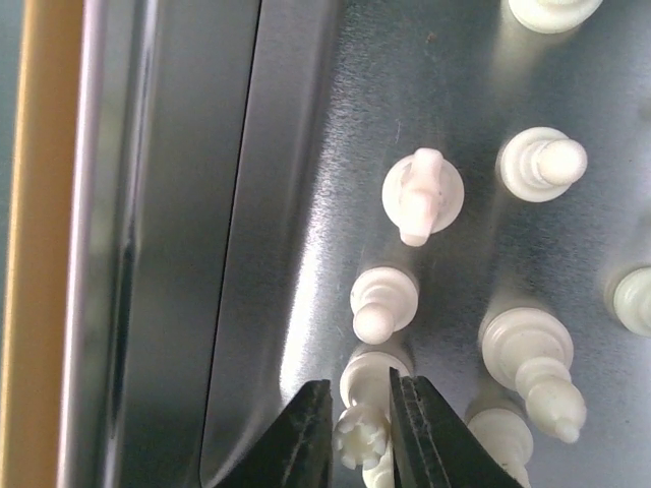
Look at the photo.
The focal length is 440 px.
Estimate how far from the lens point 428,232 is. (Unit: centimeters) 7.3 centimeters
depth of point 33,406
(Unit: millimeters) 70 millimeters
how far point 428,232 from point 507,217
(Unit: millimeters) 35 millimeters
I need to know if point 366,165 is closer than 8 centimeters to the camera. no
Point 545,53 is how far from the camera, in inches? 3.6 inches
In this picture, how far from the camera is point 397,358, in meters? 0.108 meters
